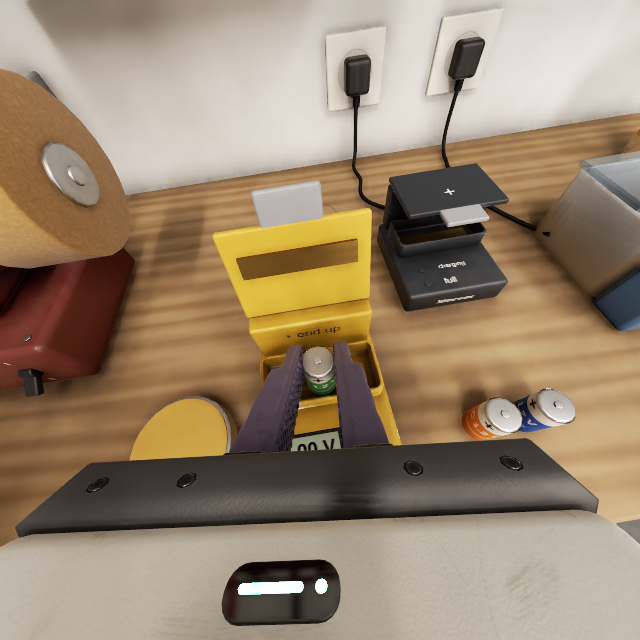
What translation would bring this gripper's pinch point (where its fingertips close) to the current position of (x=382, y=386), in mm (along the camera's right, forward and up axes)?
(51, -3, -23)

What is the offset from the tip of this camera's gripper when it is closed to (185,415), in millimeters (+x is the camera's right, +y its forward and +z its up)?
(-122, 25, -57)

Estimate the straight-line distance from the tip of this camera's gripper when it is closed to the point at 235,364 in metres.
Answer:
0.116

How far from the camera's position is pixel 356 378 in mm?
137

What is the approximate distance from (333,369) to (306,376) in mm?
20

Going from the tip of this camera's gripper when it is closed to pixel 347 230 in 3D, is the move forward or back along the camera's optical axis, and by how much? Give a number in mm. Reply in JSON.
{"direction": "back", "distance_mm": 44}

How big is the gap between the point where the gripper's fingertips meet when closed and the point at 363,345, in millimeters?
46

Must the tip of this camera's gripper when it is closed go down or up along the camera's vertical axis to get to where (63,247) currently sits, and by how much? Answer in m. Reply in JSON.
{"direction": "up", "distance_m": 0.082}

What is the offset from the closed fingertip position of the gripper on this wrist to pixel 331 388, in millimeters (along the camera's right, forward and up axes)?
(10, 4, -27)

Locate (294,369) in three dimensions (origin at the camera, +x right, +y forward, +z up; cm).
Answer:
(-1.6, 15.7, -3.1)

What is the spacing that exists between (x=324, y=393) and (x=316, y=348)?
0.153 ft

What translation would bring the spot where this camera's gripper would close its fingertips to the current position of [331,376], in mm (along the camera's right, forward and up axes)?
(9, -18, -11)

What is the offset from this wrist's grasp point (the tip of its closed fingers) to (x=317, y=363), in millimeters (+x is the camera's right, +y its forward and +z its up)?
(-1, -24, -1)

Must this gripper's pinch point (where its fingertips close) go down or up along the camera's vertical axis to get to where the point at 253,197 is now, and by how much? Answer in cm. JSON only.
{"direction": "up", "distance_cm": 9.9}

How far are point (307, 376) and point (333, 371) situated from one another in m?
0.019

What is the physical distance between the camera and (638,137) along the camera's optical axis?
1.218 ft

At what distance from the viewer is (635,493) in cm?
19.4

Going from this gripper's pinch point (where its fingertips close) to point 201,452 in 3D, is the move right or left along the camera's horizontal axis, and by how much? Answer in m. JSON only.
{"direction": "left", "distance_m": 0.099}

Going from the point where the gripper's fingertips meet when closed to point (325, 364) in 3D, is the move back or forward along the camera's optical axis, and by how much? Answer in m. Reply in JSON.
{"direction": "back", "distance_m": 0.023}

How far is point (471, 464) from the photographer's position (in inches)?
2.50
